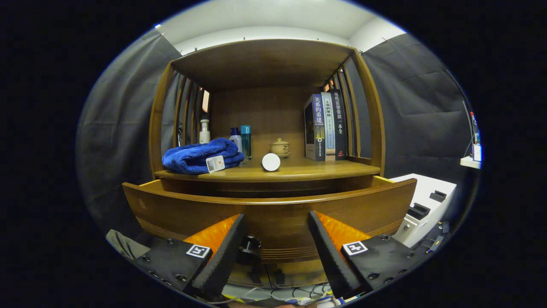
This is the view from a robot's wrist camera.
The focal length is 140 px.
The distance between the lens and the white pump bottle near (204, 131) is 0.494m.
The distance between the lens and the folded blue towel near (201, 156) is 0.263m.
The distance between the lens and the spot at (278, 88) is 0.580m.
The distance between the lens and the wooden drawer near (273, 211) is 0.150m.
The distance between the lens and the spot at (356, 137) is 0.351m.
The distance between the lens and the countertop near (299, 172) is 0.277m.
